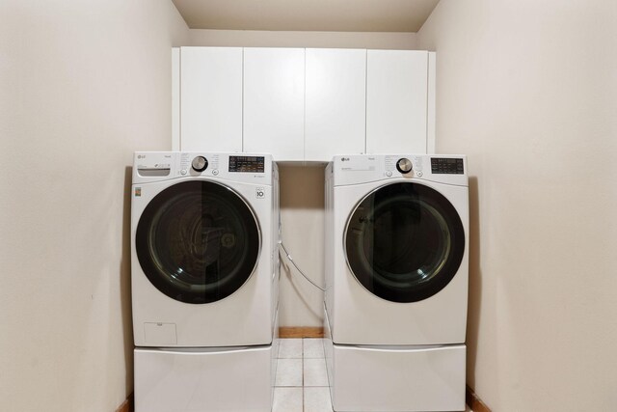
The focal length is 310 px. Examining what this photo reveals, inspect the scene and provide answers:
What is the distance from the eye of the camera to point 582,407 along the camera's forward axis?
100cm

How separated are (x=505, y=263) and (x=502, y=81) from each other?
794 millimetres

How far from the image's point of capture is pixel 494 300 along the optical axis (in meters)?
1.41

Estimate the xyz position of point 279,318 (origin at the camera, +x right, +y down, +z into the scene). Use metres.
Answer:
(-0.23, 0.87, 2.40)

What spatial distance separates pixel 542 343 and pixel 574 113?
0.82 meters

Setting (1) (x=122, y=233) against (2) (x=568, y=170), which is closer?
(2) (x=568, y=170)

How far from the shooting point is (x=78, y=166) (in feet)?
3.84

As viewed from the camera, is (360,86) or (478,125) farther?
(360,86)

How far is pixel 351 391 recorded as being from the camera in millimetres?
1494

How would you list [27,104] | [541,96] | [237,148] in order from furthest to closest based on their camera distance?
[237,148]
[541,96]
[27,104]

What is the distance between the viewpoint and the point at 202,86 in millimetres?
1998

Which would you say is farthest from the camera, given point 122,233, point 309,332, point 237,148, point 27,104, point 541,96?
point 309,332

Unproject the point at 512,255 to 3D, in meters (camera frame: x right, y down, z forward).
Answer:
(0.85, 0.21, 1.30)

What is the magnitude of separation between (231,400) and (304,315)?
1.00 metres

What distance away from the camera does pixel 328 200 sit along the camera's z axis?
1.88 m

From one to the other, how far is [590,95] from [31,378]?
1.96m

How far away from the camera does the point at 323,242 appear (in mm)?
2389

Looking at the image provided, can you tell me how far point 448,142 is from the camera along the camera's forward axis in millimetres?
1876

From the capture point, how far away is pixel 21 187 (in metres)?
0.95

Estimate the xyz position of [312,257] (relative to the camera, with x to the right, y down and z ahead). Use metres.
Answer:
(0.03, 0.40, 2.40)

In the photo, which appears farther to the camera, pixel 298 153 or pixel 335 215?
pixel 298 153

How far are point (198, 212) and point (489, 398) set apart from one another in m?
1.61

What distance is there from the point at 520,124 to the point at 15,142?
1761 millimetres
